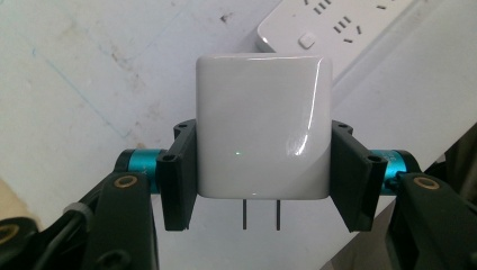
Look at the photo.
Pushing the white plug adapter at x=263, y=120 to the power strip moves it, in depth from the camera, farther
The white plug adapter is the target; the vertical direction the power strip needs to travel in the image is down.
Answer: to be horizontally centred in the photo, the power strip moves left.
